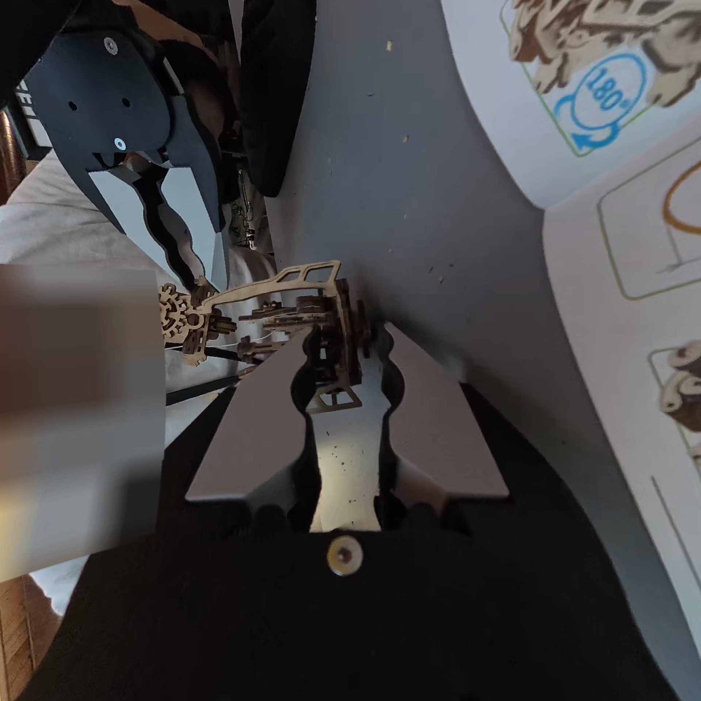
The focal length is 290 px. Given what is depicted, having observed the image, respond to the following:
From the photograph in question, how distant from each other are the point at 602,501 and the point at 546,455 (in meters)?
0.016

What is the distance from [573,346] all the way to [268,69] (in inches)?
10.76

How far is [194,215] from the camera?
0.195 m

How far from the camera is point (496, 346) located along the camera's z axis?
0.104m

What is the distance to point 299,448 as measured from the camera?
0.073 m

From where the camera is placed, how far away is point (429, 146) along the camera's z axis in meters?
0.117

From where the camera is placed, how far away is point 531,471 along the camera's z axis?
2.68 inches

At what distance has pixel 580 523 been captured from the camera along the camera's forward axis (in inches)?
2.29

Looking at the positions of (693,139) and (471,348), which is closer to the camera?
(693,139)

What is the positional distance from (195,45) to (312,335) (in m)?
0.210

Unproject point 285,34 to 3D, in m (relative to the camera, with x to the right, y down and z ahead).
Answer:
(-0.041, -0.199, 0.185)

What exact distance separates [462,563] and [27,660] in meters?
5.275

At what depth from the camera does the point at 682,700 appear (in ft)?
0.236

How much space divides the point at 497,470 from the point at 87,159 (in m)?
0.260

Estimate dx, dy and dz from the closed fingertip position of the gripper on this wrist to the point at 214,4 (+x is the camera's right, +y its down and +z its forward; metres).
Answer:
(-0.297, -0.747, 0.494)

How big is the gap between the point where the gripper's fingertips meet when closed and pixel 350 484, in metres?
0.157

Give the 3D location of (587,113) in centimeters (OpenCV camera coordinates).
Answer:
(5.1, -5.1, 6.4)

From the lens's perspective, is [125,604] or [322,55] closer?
[125,604]

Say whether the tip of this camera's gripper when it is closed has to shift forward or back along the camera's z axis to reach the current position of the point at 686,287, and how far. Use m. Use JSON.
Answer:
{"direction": "back", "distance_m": 0.098}

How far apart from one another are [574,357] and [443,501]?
56mm

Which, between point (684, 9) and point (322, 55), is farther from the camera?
point (322, 55)

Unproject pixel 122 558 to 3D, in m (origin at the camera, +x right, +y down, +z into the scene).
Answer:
(-0.041, 0.038, 0.054)

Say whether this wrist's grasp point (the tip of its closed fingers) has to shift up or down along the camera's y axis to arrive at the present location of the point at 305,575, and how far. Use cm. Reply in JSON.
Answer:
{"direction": "down", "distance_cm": 5.0}

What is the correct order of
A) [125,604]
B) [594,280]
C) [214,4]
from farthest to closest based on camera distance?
[214,4]
[594,280]
[125,604]

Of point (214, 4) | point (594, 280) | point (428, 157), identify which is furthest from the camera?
point (214, 4)

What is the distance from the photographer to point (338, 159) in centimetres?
18.3

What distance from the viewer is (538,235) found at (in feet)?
0.281
